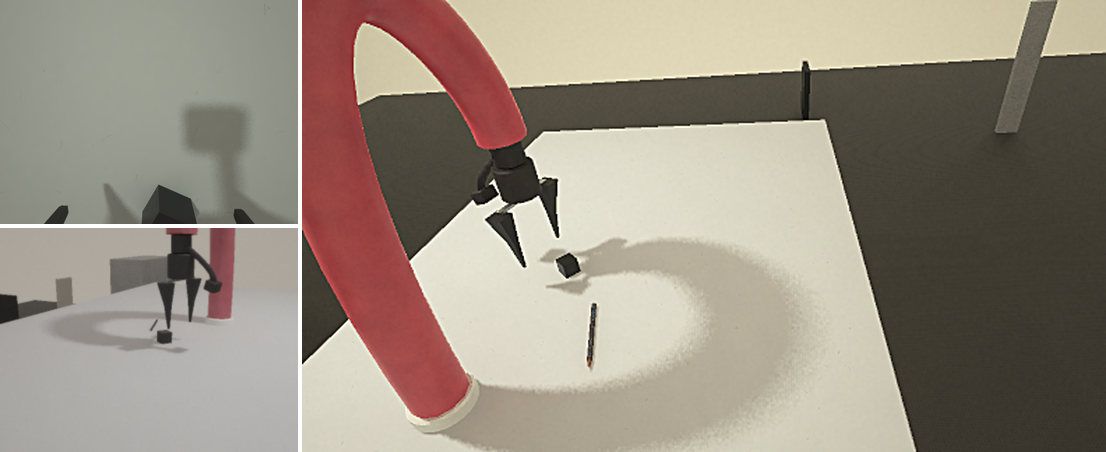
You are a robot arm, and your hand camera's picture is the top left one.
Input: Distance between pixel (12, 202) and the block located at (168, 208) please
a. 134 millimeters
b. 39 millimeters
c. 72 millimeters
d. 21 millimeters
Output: a.
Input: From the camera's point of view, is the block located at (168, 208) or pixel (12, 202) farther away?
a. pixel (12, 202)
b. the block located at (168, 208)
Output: a.
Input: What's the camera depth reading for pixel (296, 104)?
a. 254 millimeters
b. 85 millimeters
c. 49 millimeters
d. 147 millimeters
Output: d.
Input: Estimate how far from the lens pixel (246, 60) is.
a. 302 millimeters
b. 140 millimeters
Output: b.
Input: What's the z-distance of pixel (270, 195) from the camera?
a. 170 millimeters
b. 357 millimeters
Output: a.
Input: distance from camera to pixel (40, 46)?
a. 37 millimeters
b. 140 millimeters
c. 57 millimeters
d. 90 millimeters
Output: b.
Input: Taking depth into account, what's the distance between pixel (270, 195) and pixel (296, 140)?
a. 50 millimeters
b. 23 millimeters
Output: a.
